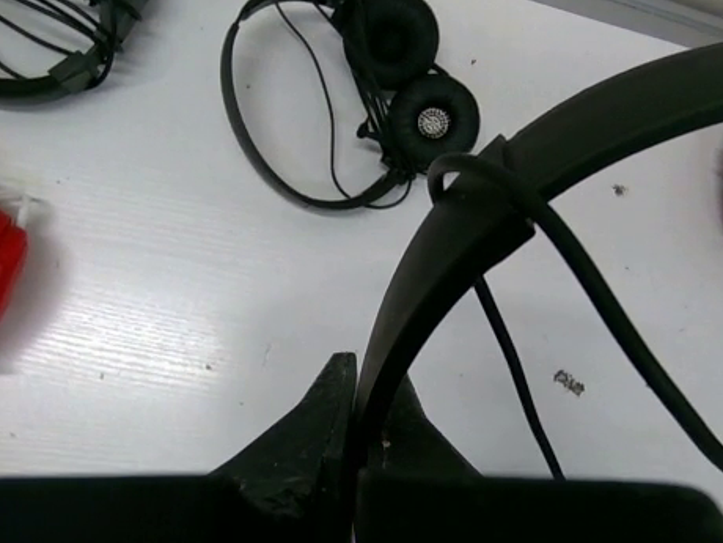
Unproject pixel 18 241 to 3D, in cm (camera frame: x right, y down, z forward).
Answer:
(-20.7, -1.8, 38.4)

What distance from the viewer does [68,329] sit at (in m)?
0.42

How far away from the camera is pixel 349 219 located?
469 mm

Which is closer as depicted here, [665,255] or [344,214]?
[344,214]

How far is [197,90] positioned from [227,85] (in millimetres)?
49

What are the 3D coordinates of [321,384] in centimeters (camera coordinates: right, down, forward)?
(-0.8, 2.3, 12.6)

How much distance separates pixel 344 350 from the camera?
0.46 m

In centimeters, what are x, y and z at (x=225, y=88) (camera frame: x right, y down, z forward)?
(-9.0, -12.0, 42.1)

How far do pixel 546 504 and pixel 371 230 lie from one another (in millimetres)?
441

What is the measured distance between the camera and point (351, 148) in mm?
474

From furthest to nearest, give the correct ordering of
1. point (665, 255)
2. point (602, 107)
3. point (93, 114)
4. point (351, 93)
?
1. point (665, 255)
2. point (351, 93)
3. point (93, 114)
4. point (602, 107)

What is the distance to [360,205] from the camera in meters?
0.45

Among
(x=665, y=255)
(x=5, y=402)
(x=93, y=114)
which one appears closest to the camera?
(x=5, y=402)

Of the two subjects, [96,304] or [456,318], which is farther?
[456,318]

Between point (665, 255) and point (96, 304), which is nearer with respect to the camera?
point (96, 304)

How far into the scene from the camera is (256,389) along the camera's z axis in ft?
1.44

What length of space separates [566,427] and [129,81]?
418 mm

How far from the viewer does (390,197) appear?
47.7cm

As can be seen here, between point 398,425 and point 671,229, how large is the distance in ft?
1.64

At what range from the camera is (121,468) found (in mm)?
417

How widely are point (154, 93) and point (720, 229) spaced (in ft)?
1.57

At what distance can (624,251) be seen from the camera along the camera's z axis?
20.01 inches

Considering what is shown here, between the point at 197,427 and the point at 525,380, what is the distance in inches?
9.80
